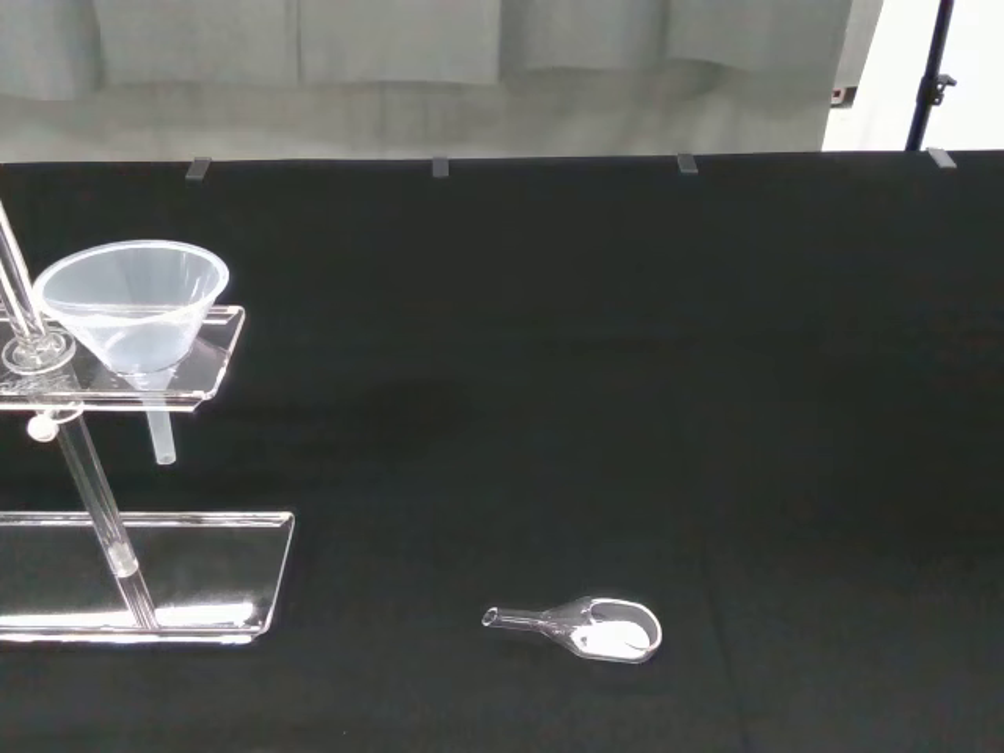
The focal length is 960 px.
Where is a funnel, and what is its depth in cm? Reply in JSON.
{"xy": [134, 298], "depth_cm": 49.8}
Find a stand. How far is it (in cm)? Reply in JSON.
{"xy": [204, 587], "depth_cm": 60.8}
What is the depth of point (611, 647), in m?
0.57
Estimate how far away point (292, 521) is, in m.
0.65
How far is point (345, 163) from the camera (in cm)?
104.7
